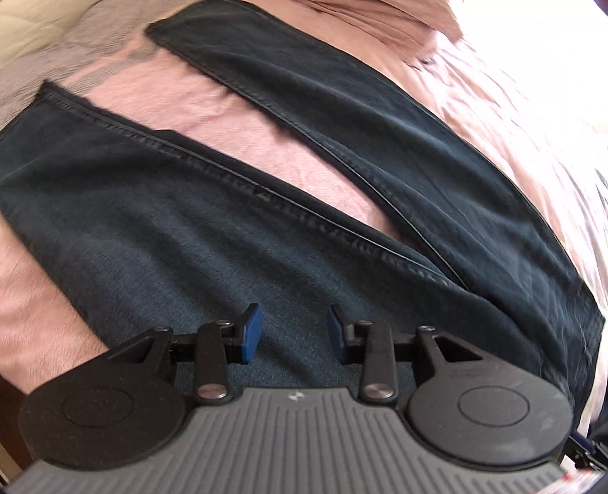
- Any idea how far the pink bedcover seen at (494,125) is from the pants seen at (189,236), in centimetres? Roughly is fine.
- They're about 53 cm apart.
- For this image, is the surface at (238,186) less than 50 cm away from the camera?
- Yes
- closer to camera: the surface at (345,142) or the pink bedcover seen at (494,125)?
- It's the surface at (345,142).
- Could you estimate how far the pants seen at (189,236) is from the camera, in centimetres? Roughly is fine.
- 23 cm from the camera.
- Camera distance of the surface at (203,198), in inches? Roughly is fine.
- Around 10 in.
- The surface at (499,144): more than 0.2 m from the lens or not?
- Yes
